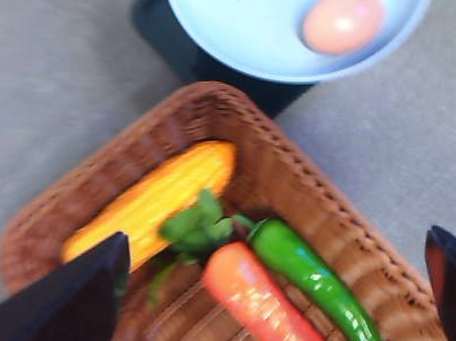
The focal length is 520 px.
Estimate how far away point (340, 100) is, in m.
0.437
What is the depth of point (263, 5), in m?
0.371
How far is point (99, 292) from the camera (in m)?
0.106
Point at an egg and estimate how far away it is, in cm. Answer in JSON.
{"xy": [344, 22], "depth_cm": 34.3}
